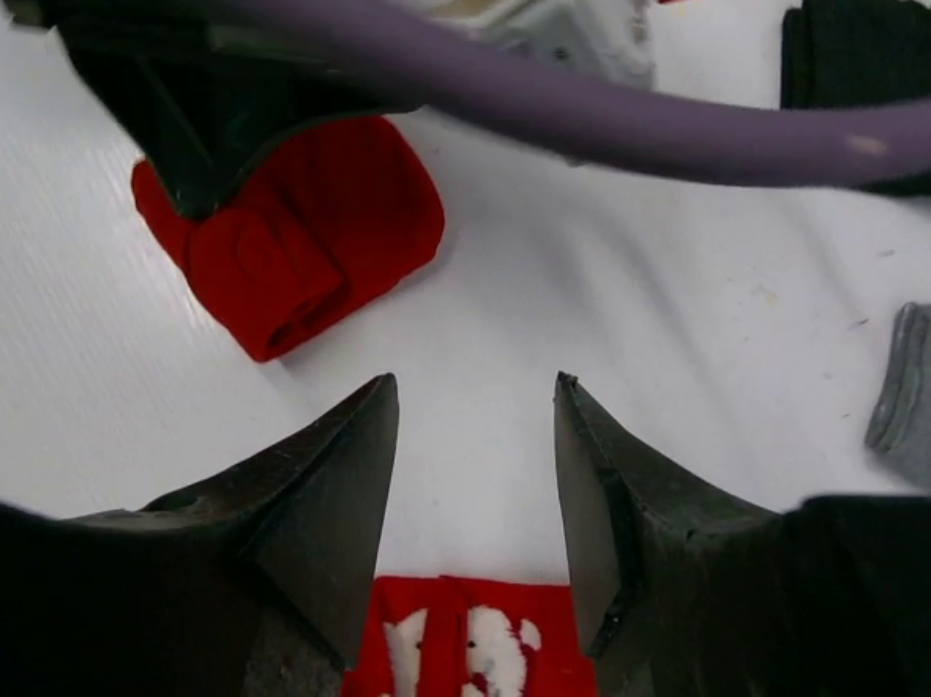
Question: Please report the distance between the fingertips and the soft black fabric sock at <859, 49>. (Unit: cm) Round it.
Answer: The soft black fabric sock at <859, 49> is 26 cm away.

